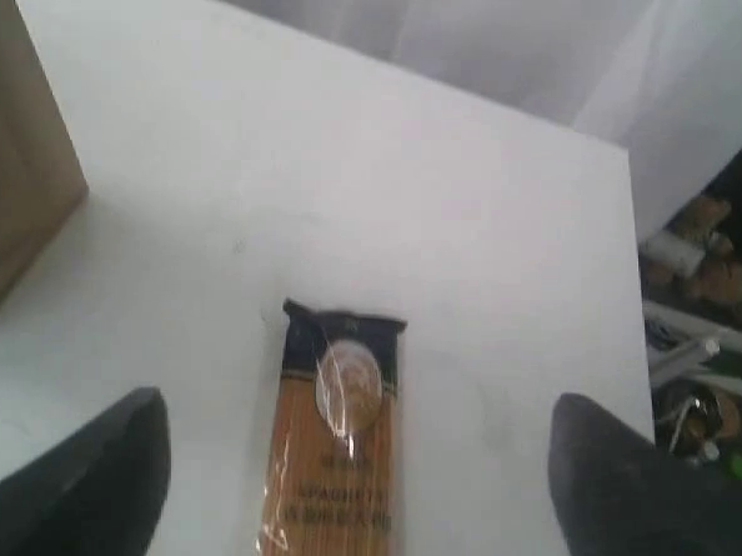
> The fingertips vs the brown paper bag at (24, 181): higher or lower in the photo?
lower
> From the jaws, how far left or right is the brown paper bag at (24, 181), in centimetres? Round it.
left 19
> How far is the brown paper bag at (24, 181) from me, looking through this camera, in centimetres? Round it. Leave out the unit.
36
